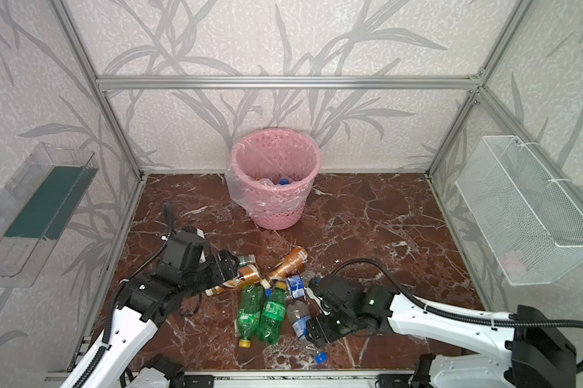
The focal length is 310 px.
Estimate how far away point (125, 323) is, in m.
0.472
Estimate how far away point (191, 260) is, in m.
0.572
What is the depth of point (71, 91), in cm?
88.8
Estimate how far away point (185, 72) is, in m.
0.966
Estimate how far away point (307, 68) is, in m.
0.965
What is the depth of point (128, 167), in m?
1.212
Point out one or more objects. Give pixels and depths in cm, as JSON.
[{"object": "green Sprite bottle yellow cap", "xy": [274, 308], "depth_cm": 82.4}, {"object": "horizontal aluminium frame bar", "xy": [102, 83], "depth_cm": 96.3}, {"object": "Nescafe brown bottle", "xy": [293, 262], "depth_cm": 92.7}, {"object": "white wire mesh basket", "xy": [534, 239], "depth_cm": 78.1}]
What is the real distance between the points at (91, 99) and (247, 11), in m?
0.560
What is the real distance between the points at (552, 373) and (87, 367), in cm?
62.9
